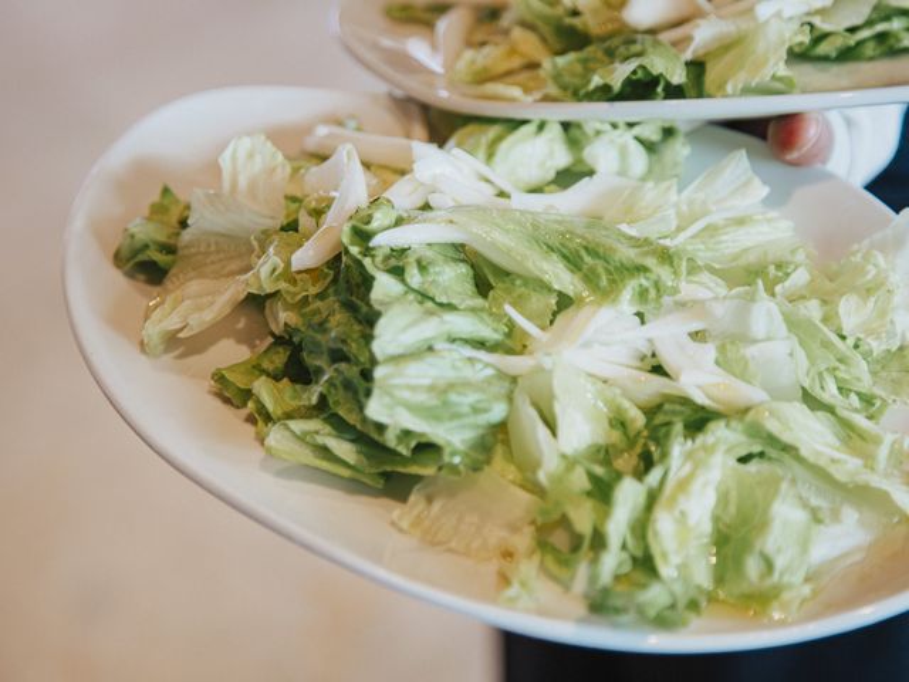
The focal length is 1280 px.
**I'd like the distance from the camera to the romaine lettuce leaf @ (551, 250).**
41.1 centimeters

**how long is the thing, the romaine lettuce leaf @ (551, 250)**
9.5 centimeters

